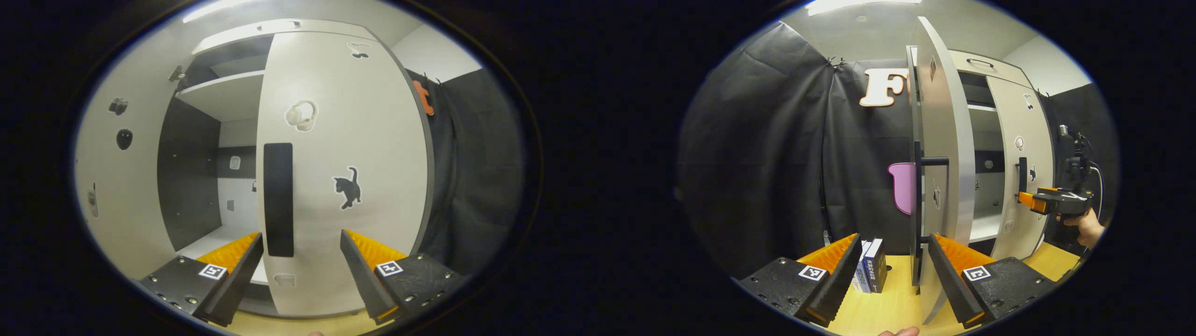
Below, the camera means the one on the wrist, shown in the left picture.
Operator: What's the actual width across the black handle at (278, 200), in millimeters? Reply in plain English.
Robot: I'd put it at 29 mm.
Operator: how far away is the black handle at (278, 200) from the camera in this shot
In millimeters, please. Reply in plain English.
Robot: Somewhere near 143 mm.
